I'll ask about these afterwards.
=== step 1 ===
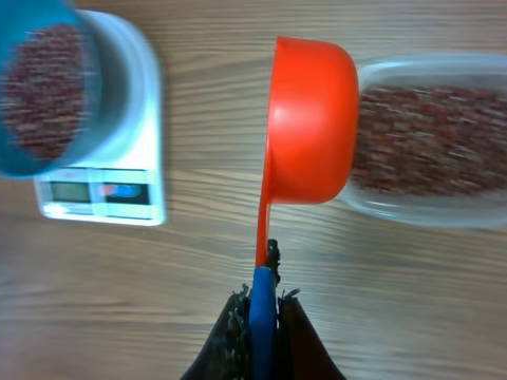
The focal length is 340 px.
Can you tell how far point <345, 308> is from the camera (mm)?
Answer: 342 mm
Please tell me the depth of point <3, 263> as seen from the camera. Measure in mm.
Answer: 467 mm
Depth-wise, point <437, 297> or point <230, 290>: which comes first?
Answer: point <437, 297>
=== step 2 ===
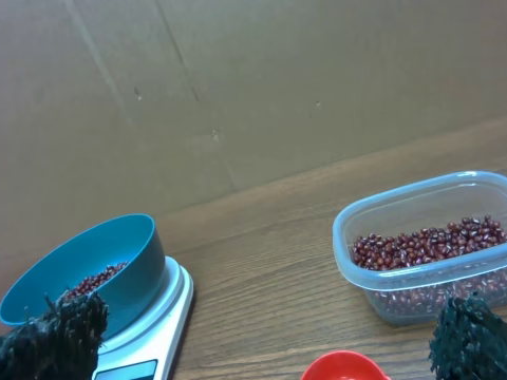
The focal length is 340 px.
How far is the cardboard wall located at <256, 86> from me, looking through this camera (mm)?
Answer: 579 mm
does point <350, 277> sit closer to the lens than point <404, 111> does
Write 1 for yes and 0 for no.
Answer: 1
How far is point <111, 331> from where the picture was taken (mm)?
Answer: 342 mm
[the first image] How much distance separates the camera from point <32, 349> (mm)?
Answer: 471 mm
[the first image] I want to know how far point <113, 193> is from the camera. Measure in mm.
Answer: 383 mm
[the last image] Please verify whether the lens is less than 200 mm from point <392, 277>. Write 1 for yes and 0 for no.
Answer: 0
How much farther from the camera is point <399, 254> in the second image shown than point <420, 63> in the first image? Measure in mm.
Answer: 76 mm
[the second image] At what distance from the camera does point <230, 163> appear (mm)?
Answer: 641 mm
